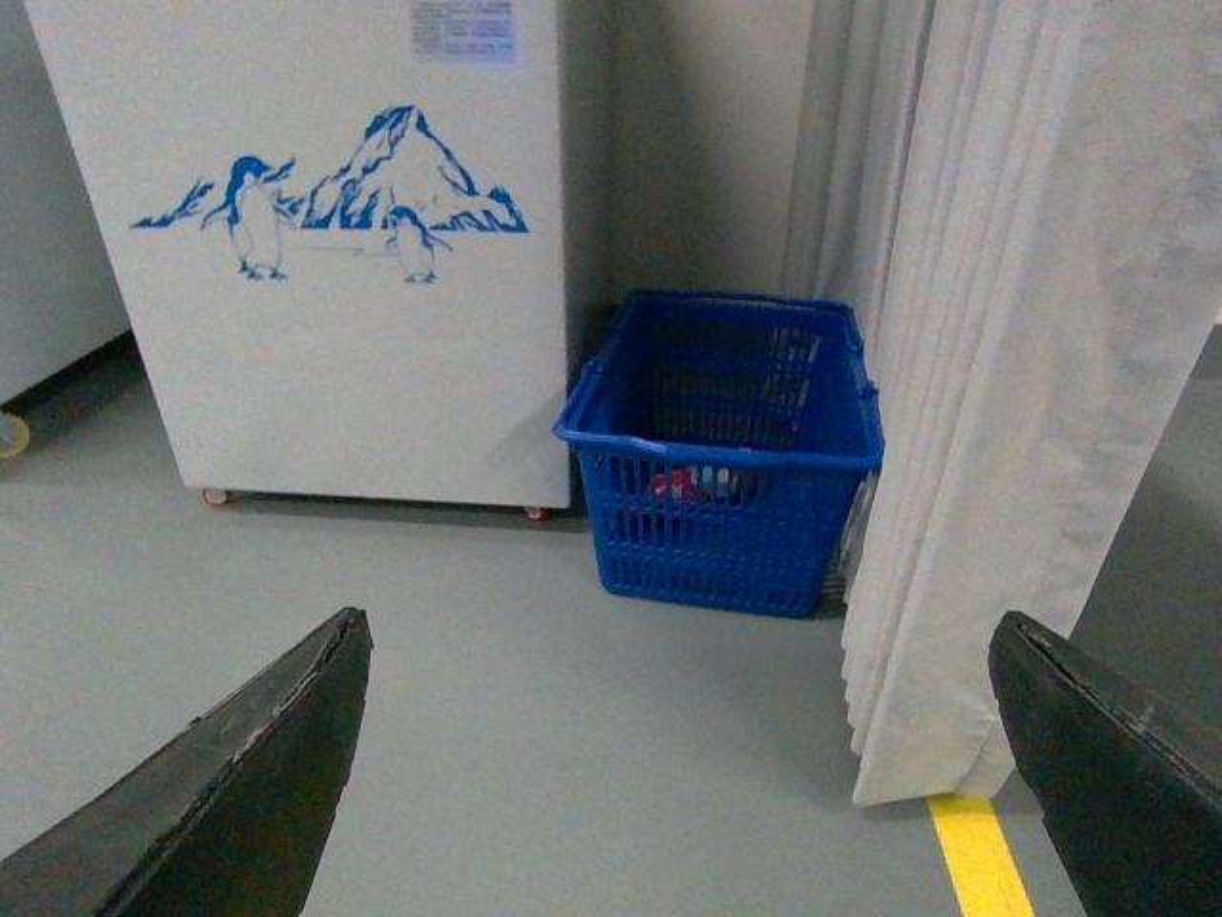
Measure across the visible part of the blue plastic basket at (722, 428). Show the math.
Real size ≈ 29.9 cm
Edges: (561, 438), (879, 465)
Size in the image = √((879 - 561)² + (465 - 438)²) = 319 px
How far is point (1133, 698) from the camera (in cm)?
8.0
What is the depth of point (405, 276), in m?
0.814
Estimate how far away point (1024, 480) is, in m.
0.469
